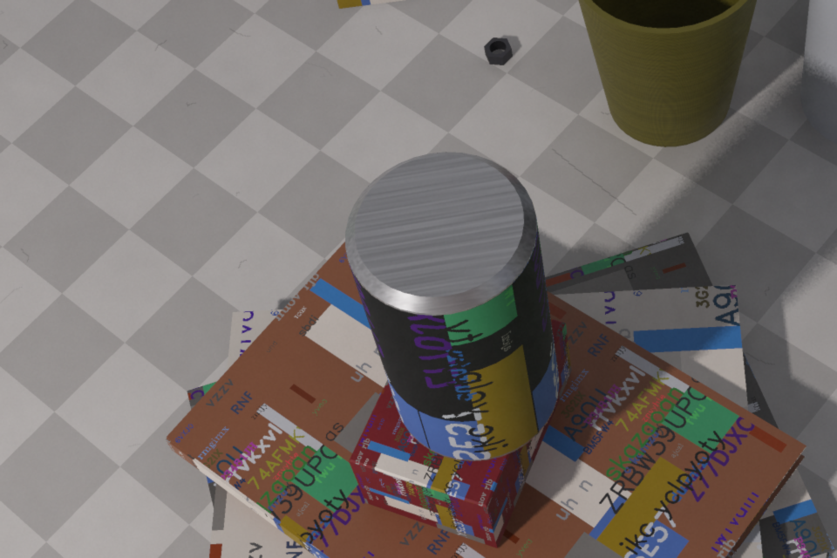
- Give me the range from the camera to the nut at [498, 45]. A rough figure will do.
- 33 inches
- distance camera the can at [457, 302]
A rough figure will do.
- 21 inches
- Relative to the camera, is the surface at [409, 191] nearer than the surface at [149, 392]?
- yes
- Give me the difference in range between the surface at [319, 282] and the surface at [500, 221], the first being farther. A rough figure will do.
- 8 inches
